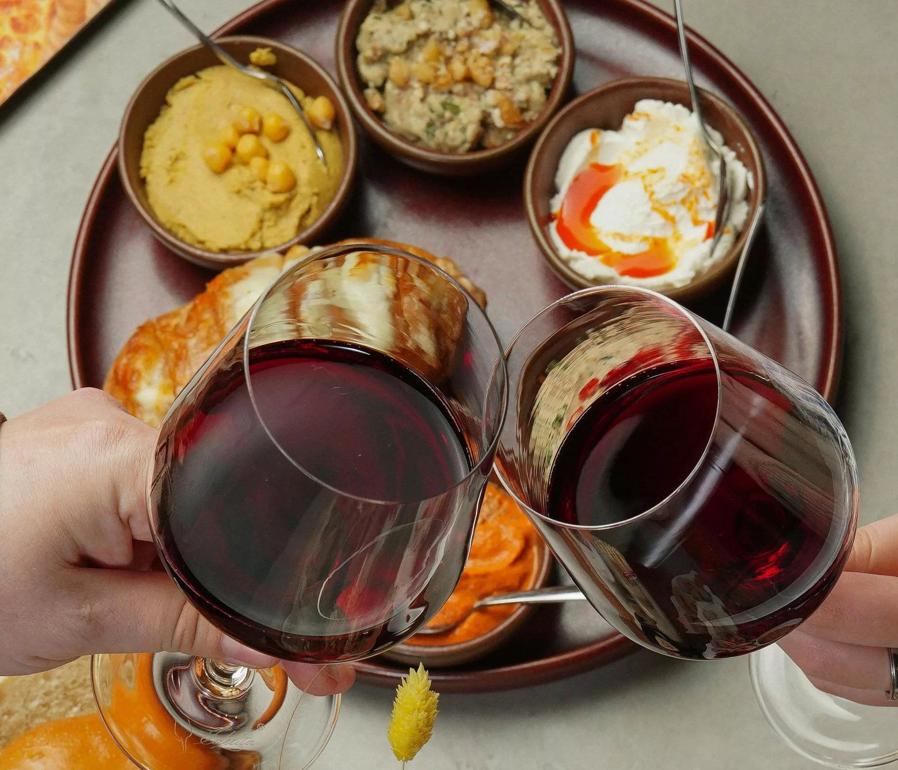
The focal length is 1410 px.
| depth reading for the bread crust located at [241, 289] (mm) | 627 |
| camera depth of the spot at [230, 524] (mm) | 407 |
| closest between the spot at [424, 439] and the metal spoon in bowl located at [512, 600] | spot at [424, 439] |
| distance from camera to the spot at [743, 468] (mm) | 400 |
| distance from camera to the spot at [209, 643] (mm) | 481 |
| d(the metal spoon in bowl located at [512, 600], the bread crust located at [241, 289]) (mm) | 183 |
